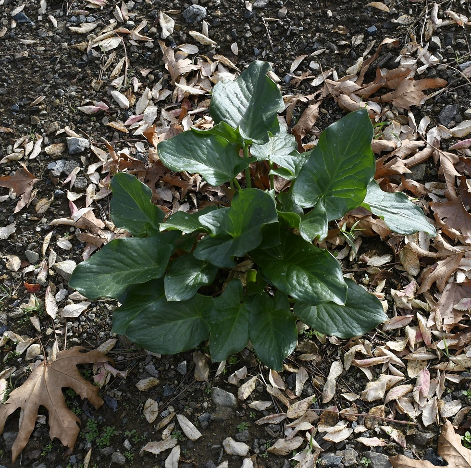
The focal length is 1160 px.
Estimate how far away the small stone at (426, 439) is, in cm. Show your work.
Edge pixels: (415, 435), (434, 436)
True size ≈ 2.6 cm
Apparent size = √((434 - 415)² + (436 - 435)²) = 19 px
Depth = focal length · true size / apparent size = 1160 · 2.6 / 19 = 158.7 cm
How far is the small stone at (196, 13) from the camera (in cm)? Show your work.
Edge pixels: (184, 19), (205, 8)
True size ≈ 3.9 cm
Apparent size = √((205 - 184)² + (19 - 8)²) = 24 px
Depth = focal length · true size / apparent size = 1160 · 3.9 / 24 = 188.5 cm
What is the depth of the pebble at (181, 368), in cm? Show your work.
Edge pixels: (183, 360), (183, 375)
True size ≈ 2.1 cm
Apparent size = 375 - 360 = 15 px
Depth = focal length · true size / apparent size = 1160 · 2.1 / 15 = 162.4 cm
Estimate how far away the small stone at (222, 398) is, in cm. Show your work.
Edge pixels: (211, 397), (236, 397)
True size ≈ 3.4 cm
Apparent size = 236 - 211 = 25 px
Depth = focal length · true size / apparent size = 1160 · 3.4 / 25 = 157.8 cm
